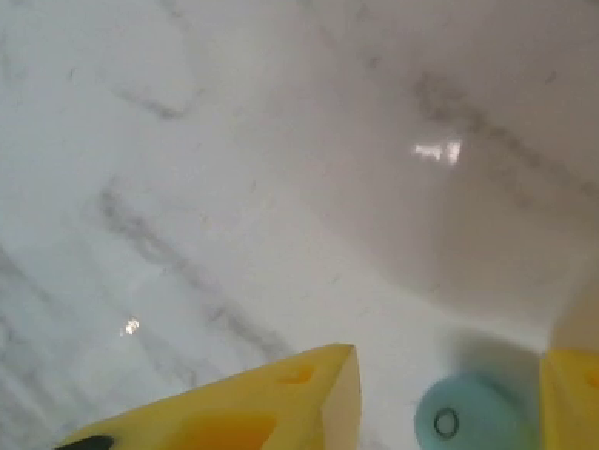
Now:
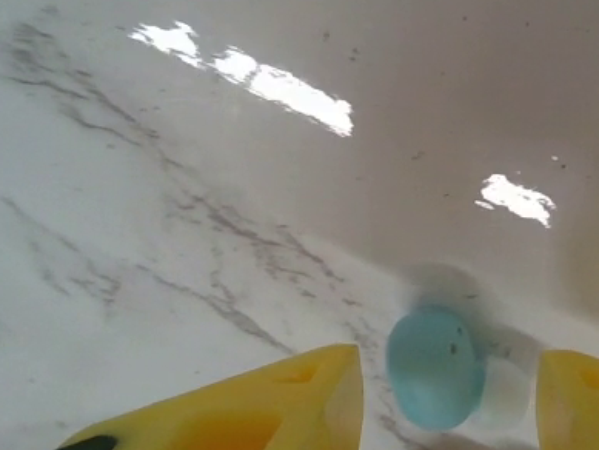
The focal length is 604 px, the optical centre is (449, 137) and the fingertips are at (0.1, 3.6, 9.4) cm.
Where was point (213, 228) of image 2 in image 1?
[231, 336]
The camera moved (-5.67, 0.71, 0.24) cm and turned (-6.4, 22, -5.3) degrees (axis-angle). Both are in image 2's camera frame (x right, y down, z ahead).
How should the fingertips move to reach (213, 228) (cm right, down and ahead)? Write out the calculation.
In image 1: (231, 336)
Lens distortion: small
Without the rotation = (231, 336) rotated by (6.4, -22, 5.3) degrees = (-98, 267)
Parallax in x = -98 − 213 = -311 px
Pixels from centre = -98 − 449 = -547 px
Depth = (focal length × move right − pixels from centre × move ahead) / parallax = (604 × (-5.67) − (-547) × 0.24) / (-311) = (-3424.68 − (-131.28)) / (-311) = -3293.4 / (-311) = 10.6 cm
Right of the camera = (x − centre x) × depth / focal length = (213 − 449) × 10.6 / 604 = -4.1 cm
Down from the camera = (y − centre y) × depth / focal length = (228 − 137) × 10.6 / 604 = 1.6 cm
Offset = (right, down, depth) − fingertips = (-4.1, 1.6, 10.6) − (0.1, 3.6, 9.4) = (-4.2, -2.0, 1.2) cm
Between the fingers? no
